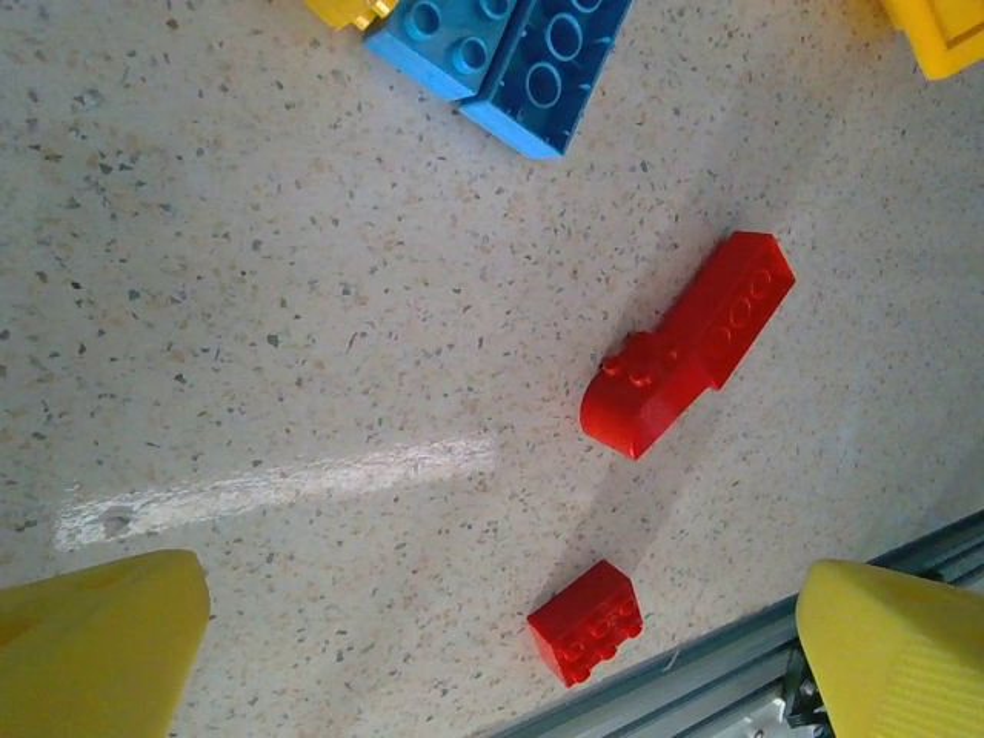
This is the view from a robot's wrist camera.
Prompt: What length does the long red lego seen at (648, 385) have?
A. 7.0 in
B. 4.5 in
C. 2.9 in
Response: B. 4.5 in

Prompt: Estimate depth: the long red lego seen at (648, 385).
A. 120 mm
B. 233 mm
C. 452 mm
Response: B. 233 mm

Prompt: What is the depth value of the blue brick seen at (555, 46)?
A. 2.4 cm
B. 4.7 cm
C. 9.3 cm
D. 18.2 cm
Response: D. 18.2 cm

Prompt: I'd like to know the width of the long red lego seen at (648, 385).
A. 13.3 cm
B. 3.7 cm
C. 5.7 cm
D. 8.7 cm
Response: B. 3.7 cm

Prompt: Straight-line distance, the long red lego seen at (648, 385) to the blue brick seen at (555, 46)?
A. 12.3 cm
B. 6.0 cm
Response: A. 12.3 cm

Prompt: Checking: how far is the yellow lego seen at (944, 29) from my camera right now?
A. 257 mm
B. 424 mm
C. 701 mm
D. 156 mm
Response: A. 257 mm

